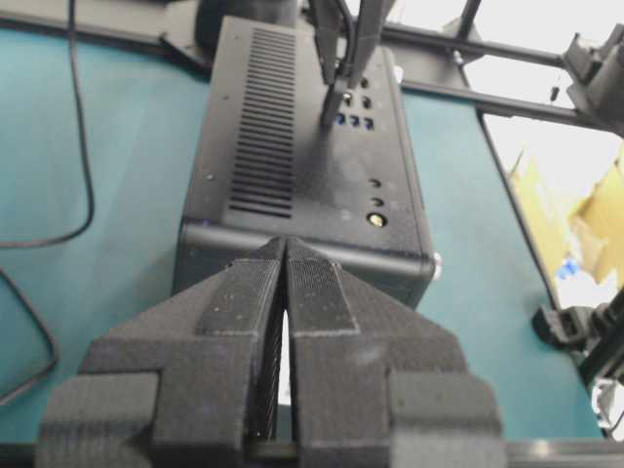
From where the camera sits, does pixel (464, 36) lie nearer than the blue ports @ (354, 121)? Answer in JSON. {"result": false}
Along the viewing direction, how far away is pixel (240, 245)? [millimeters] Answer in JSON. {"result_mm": 276}
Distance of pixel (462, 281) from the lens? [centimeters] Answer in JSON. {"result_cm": 57.1}
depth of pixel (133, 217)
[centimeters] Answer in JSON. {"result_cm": 53.7}
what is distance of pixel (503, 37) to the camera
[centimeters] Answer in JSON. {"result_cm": 101.2}
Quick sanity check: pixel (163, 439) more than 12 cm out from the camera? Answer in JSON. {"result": false}
